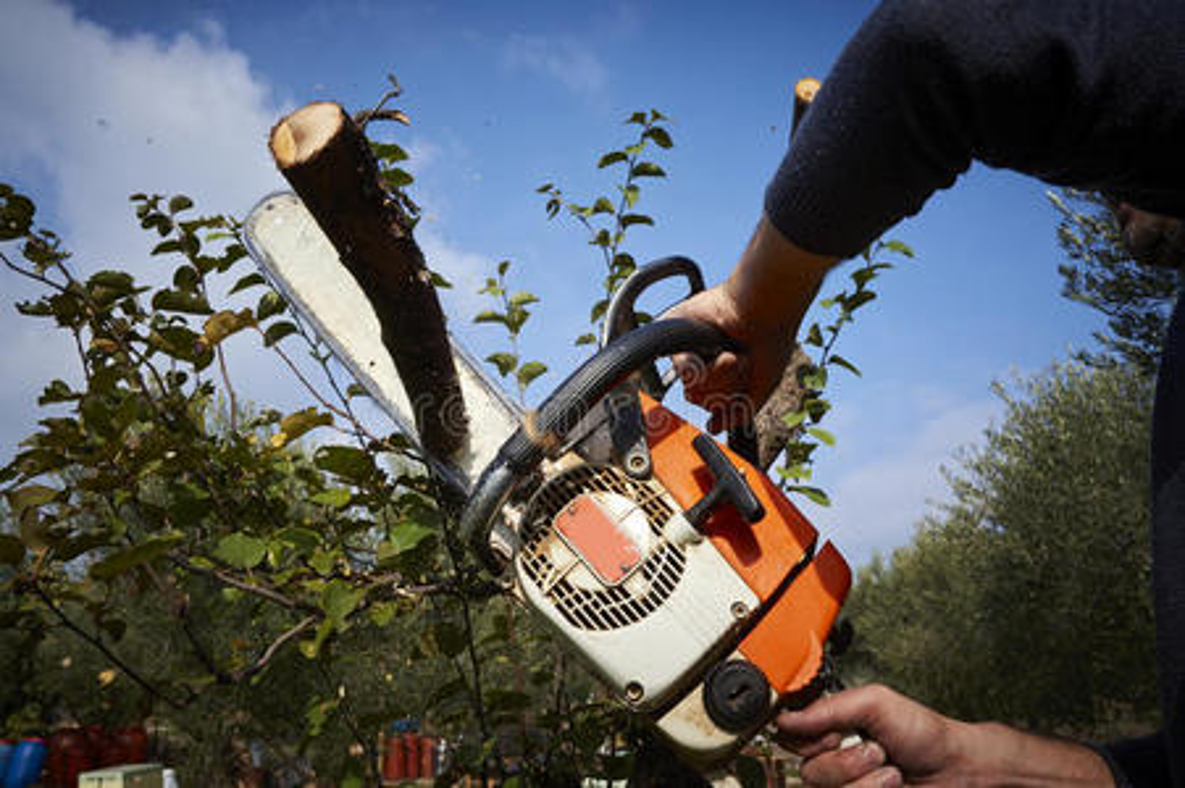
How much deeper does the cut log at pixel 377,261 sit in the image than the point at 860,124? Tell me briefly. -> Just about 0.155 m.
The chainsaw engine housing at pixel 681,587 is how far from the camera? Tell me briefly. -> Close to 0.688 m.
Is the distance from the camera to the point at 1141,56 smaller than the distance from the camera to the point at 613,655? Yes or no? -> Yes
please estimate depth for the orange chainsaw body at pixel 760,555
Tell me briefly. -> About 0.716 m.
What's the distance from my viewpoint to the point at 689,466? Tell me briefly. -> 0.733 m, roughly.
